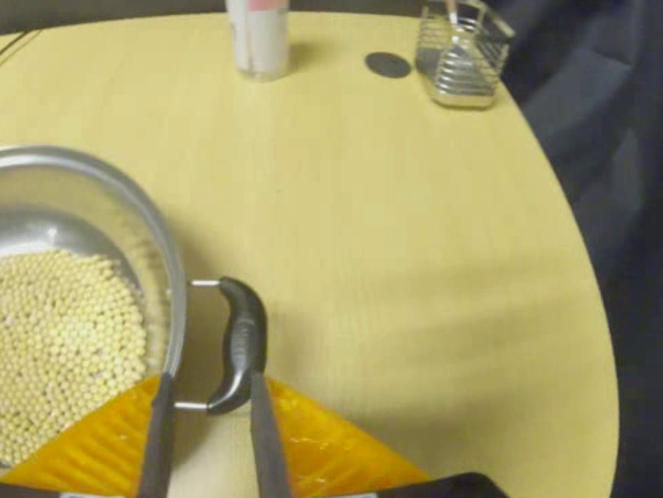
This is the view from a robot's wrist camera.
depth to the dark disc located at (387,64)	47.5 centimetres
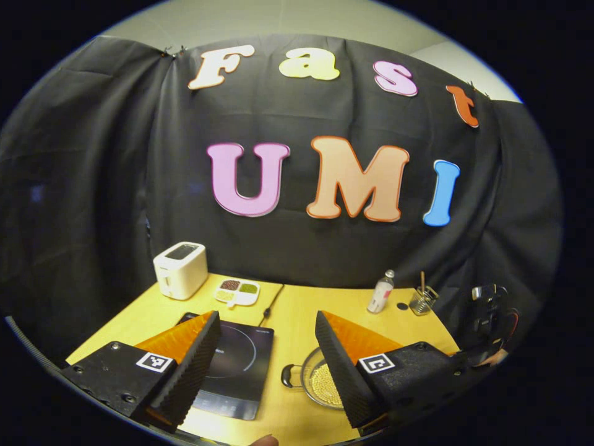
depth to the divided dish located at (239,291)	65.8 centimetres
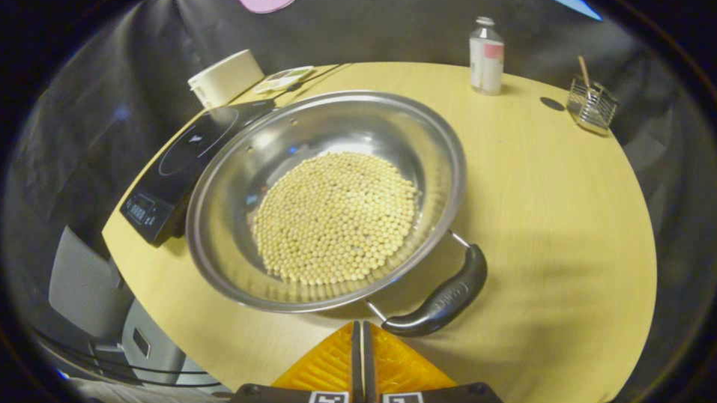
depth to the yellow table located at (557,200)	21.3 centimetres
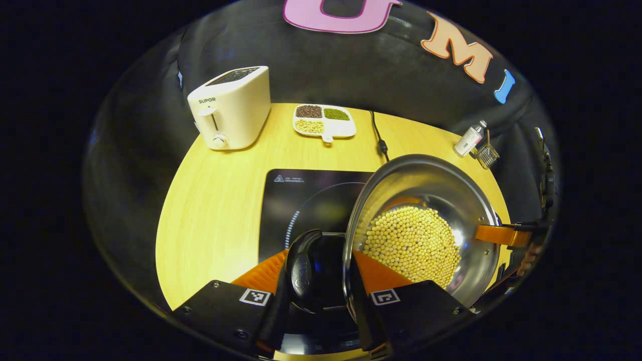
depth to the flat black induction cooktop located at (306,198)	20.7 centimetres
